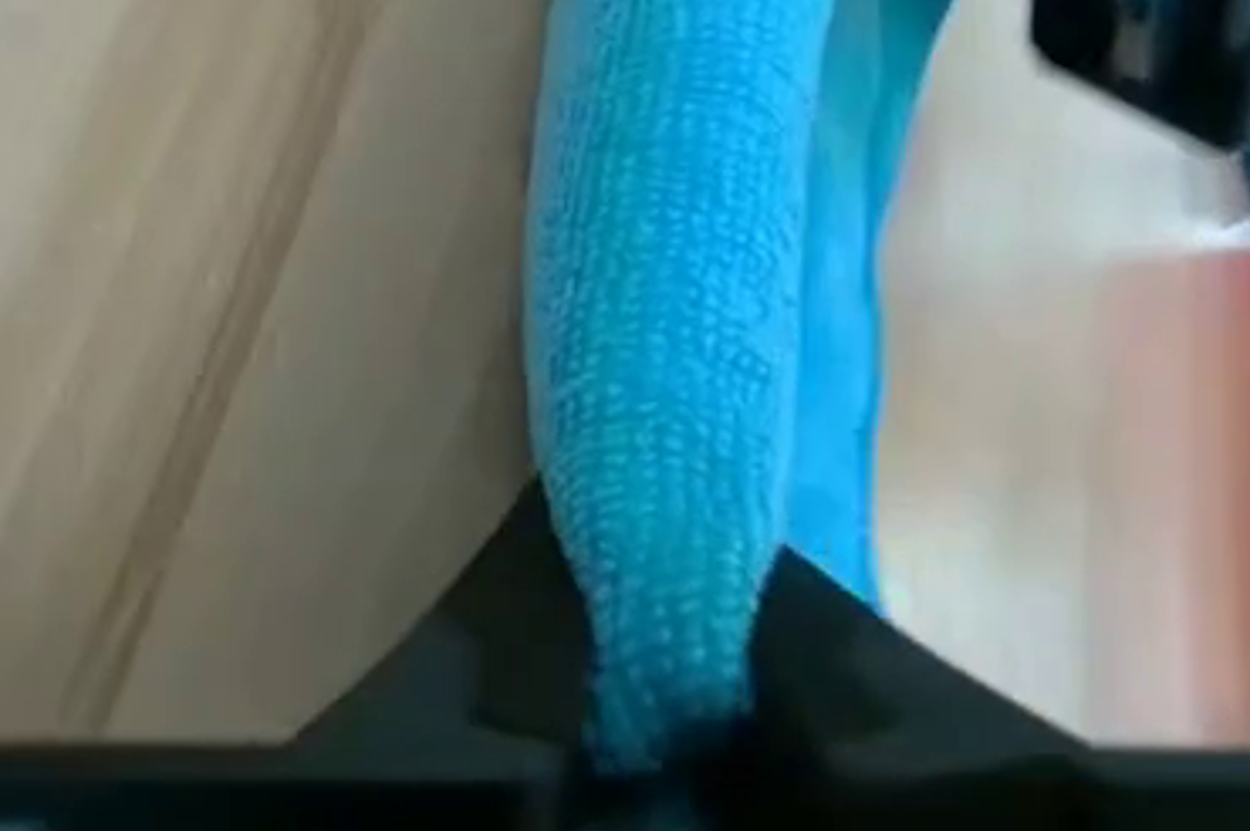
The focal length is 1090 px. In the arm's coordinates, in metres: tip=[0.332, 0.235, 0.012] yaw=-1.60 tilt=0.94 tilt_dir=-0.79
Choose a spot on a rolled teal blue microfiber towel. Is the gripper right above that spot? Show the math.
Rolled teal blue microfiber towel: pixel (694, 234)
Spot straight below the gripper: (479, 534)
Offset right in the picture ~ -0.017 m (measured parallel to the ground, though from here the point appears right of the landing spot)
Offset up in the picture ~ 0.021 m
Picture right, in the arm's axes = (cos(yaw), sin(yaw)) = (cos(-1.60), sin(-1.60)) = (-0.029, -1.000)
Picture up, in the arm's axes = (-sin(yaw), cos(yaw)) = (1.000, -0.029)
Move = offset right * picture right + offset up * picture up = -0.017 * (-0.029, -1.000) + 0.021 * (1.000, -0.029) = (0.021, 0.016) m
Goal = tip + move = (0.332, 0.235) + (0.021, 0.016) = (0.353, 0.251) m
Length of the move = sqrt(0.021**2 + 0.016**2) = 0.026 m
Lined up (within 0.02 m)? 0.026 >= 0.02, so no
